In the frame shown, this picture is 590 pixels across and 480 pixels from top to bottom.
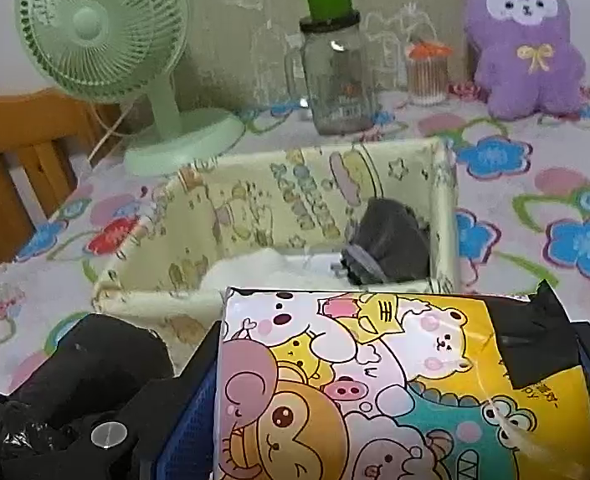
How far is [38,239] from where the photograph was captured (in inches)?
22.19

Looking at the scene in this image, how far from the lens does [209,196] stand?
1.293ft

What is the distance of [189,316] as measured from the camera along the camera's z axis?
0.26 m

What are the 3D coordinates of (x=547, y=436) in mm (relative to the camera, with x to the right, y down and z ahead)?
(43, 36, 78)

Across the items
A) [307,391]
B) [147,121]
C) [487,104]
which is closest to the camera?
[307,391]

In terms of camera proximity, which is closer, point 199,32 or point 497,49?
point 497,49

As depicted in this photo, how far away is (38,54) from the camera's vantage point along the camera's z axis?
52.5 cm

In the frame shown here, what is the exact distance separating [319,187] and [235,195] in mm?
66

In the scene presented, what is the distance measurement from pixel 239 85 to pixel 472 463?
2.368 feet

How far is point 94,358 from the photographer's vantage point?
134 millimetres

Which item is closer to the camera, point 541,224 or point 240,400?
point 240,400

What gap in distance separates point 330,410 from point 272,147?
0.56 m

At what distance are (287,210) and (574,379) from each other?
30.7 centimetres

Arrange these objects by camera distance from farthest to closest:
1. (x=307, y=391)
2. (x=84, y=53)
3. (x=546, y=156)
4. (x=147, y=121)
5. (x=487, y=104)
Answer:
(x=147, y=121) → (x=487, y=104) → (x=84, y=53) → (x=546, y=156) → (x=307, y=391)

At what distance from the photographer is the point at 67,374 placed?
129 mm

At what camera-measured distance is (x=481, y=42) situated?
55.7cm

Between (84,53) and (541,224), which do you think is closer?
(541,224)

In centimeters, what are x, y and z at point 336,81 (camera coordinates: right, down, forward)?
(4.3, -17.8, 56.4)

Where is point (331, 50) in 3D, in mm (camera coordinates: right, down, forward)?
(37, -211, 550)

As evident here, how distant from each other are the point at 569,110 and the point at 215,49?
0.49m

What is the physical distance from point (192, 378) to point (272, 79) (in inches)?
26.86

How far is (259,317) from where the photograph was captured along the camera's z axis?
101 mm

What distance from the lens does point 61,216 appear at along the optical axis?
0.60 metres
